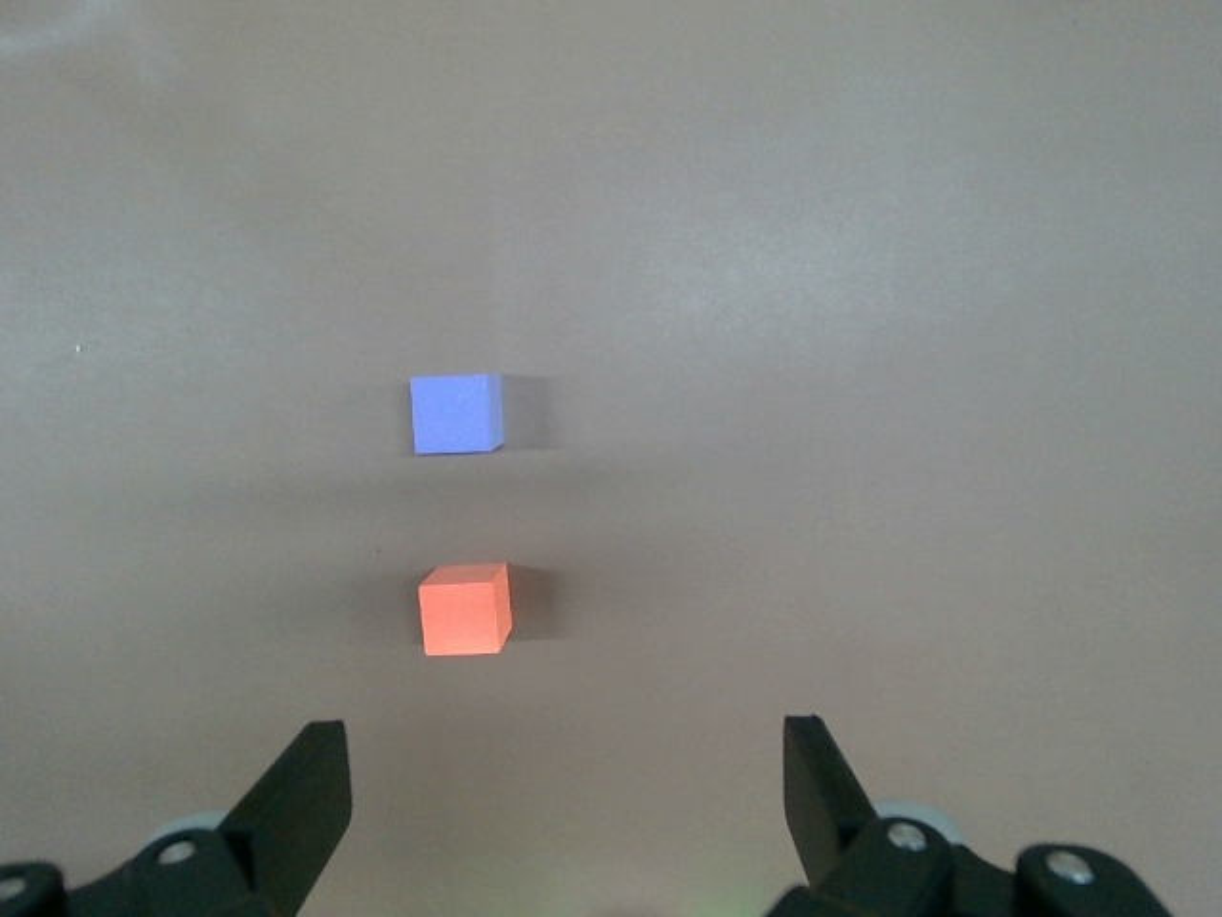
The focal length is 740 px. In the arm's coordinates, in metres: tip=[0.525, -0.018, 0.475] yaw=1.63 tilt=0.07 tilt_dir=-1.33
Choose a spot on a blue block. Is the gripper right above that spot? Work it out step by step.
Blue block: pixel (455, 409)
Spot straight below the gripper: (634, 460)
Gap right in the picture: about -0.135 m
Gap up in the picture: about 0.048 m
Picture right, in the arm's axes = (cos(yaw), sin(yaw)) = (cos(1.63), sin(1.63)) = (-0.059, 0.998)
Picture up, in the arm's axes = (-sin(yaw), cos(yaw)) = (-0.998, -0.059)
Move = gap right * picture right + gap up * picture up = -0.135 * (-0.059, 0.998) + 0.048 * (-0.998, -0.059) = (-0.040, -0.138) m
Goal = tip + move = (0.525, -0.018) + (-0.040, -0.138) = (0.485, -0.156) m
Length of the move = sqrt((-0.040)^2 + (-0.138)^2) = 0.144 m
Lined up (within 0.02 m)? 0.144 >= 0.02, so no
